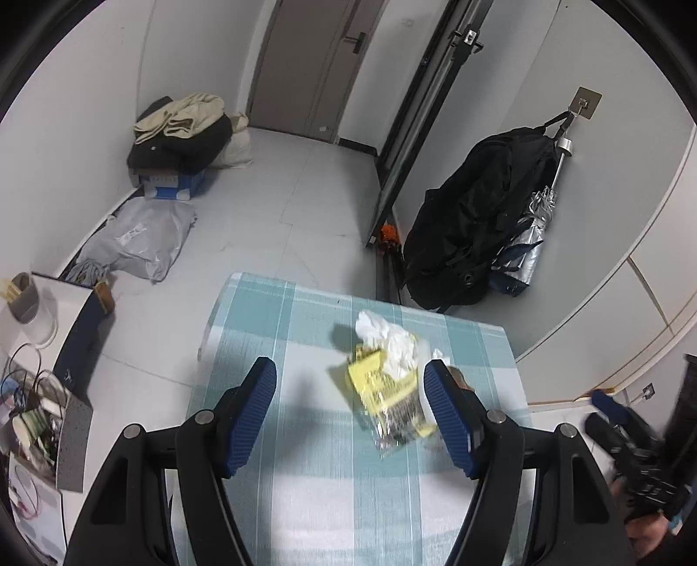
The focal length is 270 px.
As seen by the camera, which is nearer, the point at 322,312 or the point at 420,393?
the point at 420,393

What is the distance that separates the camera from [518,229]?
1.325ft

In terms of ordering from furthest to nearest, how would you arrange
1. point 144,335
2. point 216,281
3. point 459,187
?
point 216,281 > point 144,335 > point 459,187

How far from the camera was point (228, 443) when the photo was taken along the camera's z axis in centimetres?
6.3

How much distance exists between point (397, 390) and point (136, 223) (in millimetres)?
943

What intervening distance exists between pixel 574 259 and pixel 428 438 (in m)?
0.380

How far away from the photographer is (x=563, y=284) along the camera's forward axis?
13.88 inches

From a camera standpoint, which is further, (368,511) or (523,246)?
(523,246)

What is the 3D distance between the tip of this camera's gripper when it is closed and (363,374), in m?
0.112

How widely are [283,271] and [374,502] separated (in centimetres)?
83.6

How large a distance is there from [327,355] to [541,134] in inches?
22.74

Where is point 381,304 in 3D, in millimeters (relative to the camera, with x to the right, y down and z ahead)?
(47, 11, 362)

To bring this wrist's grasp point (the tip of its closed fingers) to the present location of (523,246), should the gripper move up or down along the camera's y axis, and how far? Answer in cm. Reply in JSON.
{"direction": "up", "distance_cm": 12.2}

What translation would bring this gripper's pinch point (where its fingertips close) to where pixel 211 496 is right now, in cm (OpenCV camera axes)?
(-3.1, 1.1, -8.8)

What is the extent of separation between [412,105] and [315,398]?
2010mm

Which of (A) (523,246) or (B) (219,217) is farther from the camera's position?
(B) (219,217)

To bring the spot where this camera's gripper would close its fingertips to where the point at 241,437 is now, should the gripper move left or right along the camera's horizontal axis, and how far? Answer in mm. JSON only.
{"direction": "left", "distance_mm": 33}

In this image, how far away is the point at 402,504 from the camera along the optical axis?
0.659ft

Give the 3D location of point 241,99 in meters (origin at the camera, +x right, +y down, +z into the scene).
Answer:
(-0.915, -1.699, 1.721)

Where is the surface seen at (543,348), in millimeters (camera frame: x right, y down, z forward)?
(385, 101, 415)

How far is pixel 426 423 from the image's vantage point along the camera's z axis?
25.7 centimetres

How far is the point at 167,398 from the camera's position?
53.1 cm

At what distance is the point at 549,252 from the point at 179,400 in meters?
0.884

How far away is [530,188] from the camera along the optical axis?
0.371 metres

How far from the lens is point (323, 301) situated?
0.334m

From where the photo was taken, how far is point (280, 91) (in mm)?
1735

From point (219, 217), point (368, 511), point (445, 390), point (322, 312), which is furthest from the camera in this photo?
point (219, 217)
